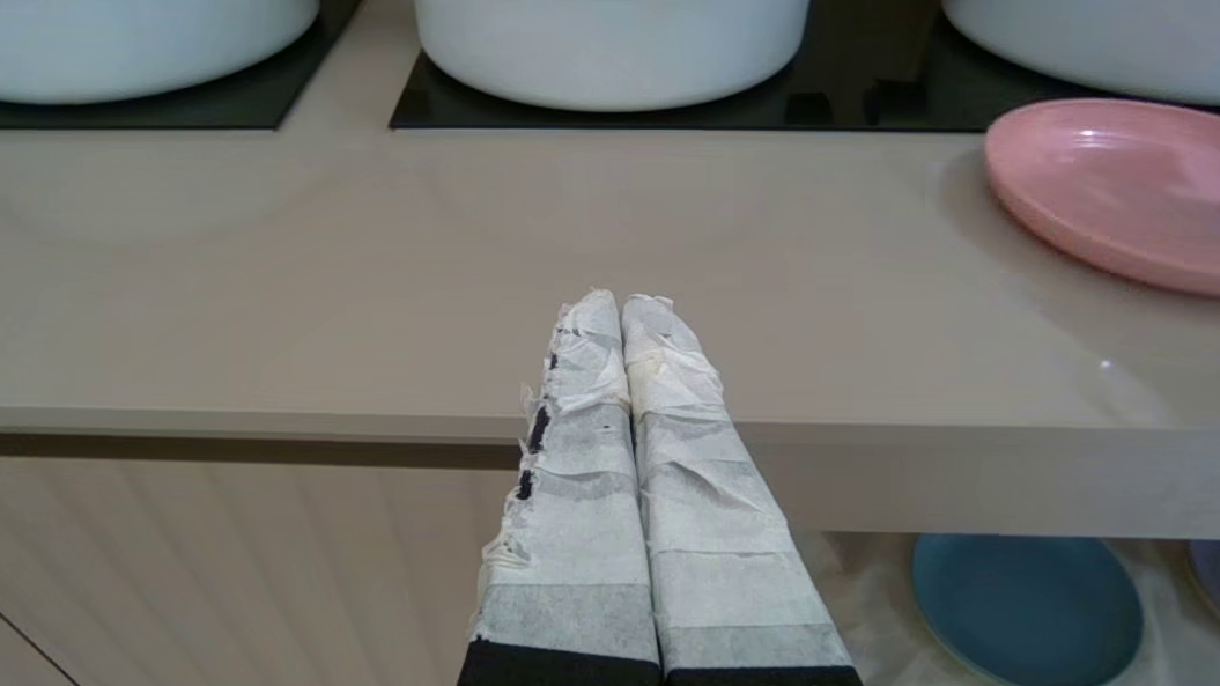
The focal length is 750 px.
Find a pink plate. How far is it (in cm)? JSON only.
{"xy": [1143, 184], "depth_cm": 44.7}
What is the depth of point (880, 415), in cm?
31.6
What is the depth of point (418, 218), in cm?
41.8
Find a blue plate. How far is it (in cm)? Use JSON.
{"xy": [1030, 603], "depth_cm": 67.0}
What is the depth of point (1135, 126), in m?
0.469
